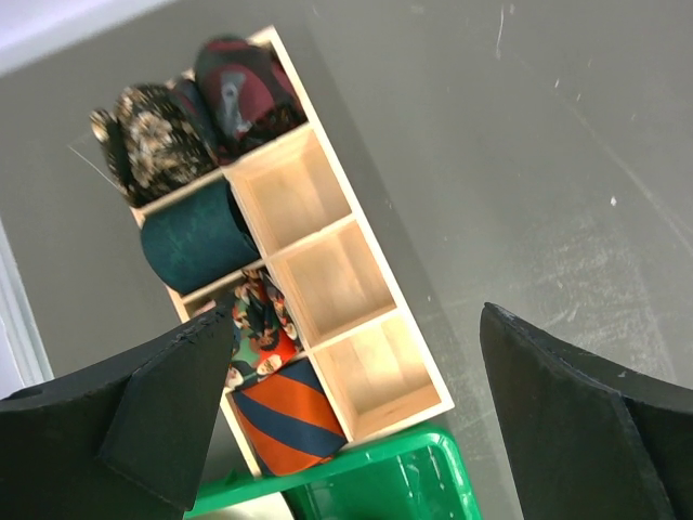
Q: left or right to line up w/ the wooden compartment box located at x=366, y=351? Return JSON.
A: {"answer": "right"}
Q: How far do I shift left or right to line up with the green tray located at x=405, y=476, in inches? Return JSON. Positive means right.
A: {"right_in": 1.7}
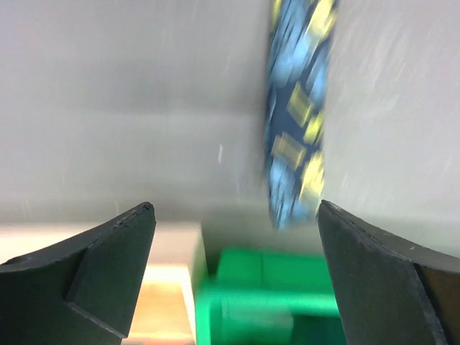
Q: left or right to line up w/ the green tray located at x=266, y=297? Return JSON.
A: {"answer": "right"}
